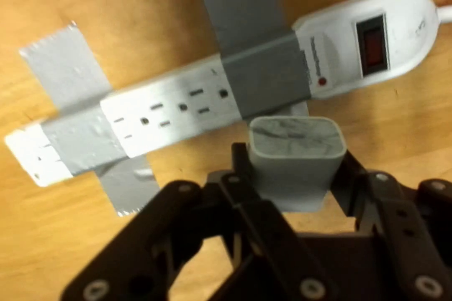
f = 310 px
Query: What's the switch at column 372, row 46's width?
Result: 1.5 cm
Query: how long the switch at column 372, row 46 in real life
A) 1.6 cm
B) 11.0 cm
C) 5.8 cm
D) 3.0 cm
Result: D)
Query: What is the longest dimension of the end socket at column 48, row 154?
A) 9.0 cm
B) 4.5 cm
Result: B)
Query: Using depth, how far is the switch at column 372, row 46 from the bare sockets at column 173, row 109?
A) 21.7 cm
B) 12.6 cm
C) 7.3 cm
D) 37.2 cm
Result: B)
